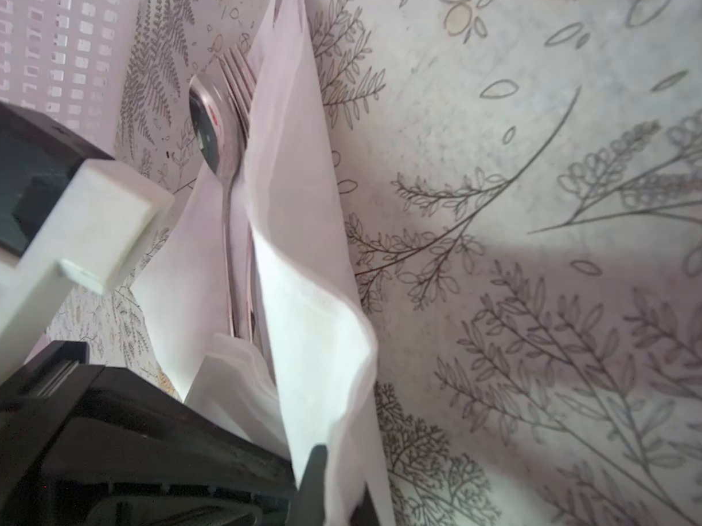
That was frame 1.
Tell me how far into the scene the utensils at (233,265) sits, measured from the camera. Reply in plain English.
From the viewpoint of this photo, the utensils at (233,265) are 18.5cm away.

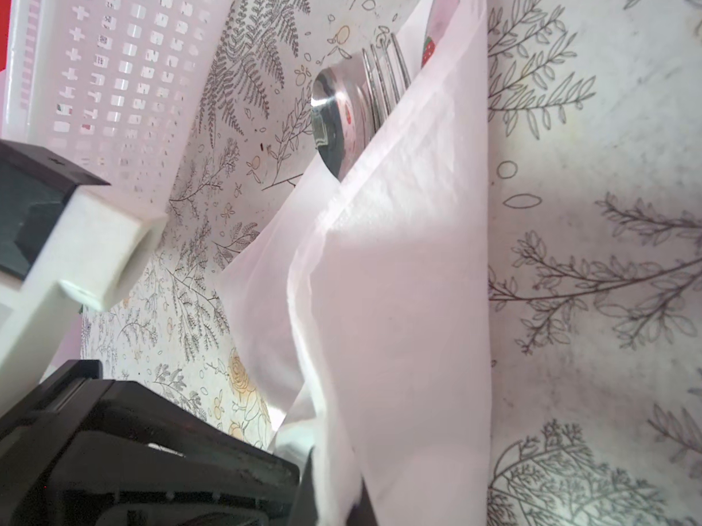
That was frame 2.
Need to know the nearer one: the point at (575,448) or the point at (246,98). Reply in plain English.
Of the point at (575,448) and the point at (246,98), the lower depth value goes to the point at (575,448).

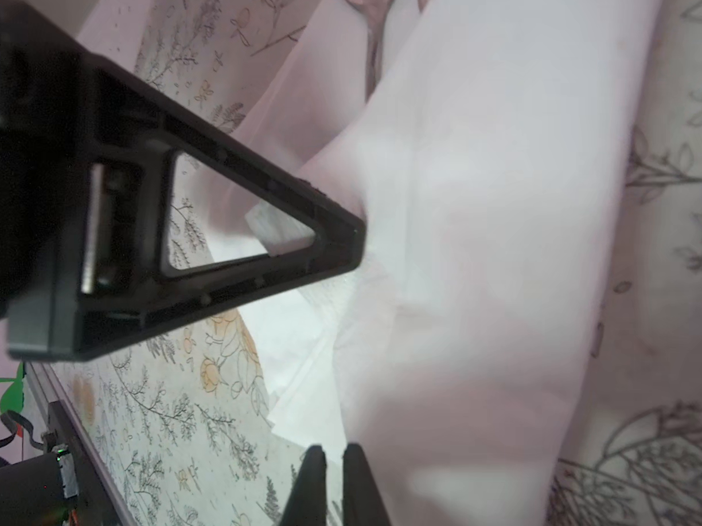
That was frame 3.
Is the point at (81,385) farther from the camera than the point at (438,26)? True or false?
True.

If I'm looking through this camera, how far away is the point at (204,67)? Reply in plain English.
Seen from the camera, the point at (204,67) lies at a depth of 19.3cm.

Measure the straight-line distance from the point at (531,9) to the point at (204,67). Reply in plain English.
The segment joining the point at (531,9) and the point at (204,67) has a length of 16.8cm.

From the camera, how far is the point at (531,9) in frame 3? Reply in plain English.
By my estimate, the point at (531,9) in frame 3 is 7.8cm from the camera.

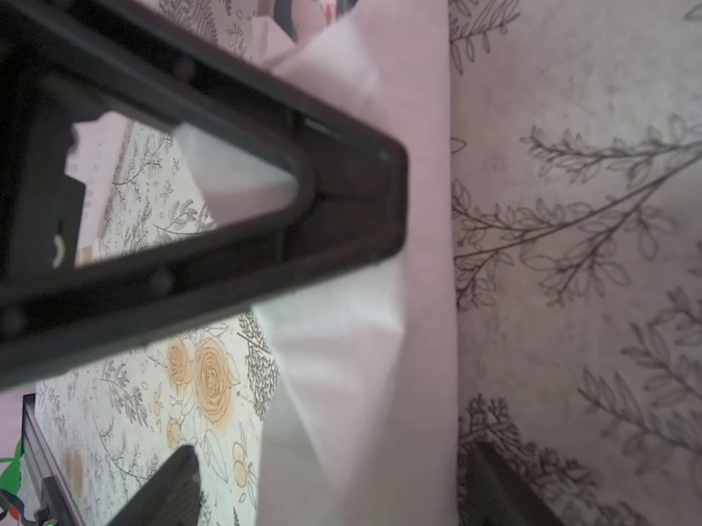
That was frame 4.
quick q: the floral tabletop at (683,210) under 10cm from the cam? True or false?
True.

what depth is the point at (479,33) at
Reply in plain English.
The picture puts the point at (479,33) at a depth of 10.1cm.

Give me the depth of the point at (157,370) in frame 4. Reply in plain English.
The z-distance from the camera to the point at (157,370) in frame 4 is 24.0cm.

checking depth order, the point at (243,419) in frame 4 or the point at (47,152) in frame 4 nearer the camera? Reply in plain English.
In the depth comparison of the point at (243,419) in frame 4 and the point at (47,152) in frame 4, the closer one is the point at (47,152) in frame 4.

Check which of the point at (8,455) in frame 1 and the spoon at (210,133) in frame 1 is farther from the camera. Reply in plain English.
Of the point at (8,455) in frame 1 and the spoon at (210,133) in frame 1, the one sitting further away is the spoon at (210,133) in frame 1.

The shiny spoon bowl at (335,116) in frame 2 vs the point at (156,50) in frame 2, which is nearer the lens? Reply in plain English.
Between the shiny spoon bowl at (335,116) in frame 2 and the point at (156,50) in frame 2, the one that comes first in depth is the shiny spoon bowl at (335,116) in frame 2.

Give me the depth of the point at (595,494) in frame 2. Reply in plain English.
The range from the camera to the point at (595,494) in frame 2 is 11.0cm.

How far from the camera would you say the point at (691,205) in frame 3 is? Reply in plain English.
Along the camera's viewing axis, the point at (691,205) in frame 3 is 7.5cm out.

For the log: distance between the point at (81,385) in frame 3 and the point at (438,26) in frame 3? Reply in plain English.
The straight-line distance between the point at (81,385) in frame 3 and the point at (438,26) in frame 3 is 42.3cm.

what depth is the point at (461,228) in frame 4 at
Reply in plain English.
The picture puts the point at (461,228) in frame 4 at a depth of 10.4cm.

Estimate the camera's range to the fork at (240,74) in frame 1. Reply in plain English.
The estimated depth of the fork at (240,74) in frame 1 from the camera is 17.5cm.

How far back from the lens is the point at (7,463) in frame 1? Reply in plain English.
The point at (7,463) in frame 1 sits 9.4cm from the camera.

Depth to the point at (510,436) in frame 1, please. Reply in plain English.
Measured from the camera, the point at (510,436) in frame 1 is 9.8cm away.

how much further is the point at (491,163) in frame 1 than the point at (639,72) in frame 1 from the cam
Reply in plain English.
Taking the point at (639,72) in frame 1 as the reference, the point at (491,163) in frame 1 is farther away by 2.0cm.

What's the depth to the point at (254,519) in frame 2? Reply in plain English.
The camera is separated from the point at (254,519) in frame 2 by 13.6cm.

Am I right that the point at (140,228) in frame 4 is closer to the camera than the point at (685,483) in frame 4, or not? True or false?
False.

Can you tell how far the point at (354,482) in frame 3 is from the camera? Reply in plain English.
Relative to the camera, the point at (354,482) in frame 3 sits at a depth of 8.0cm.

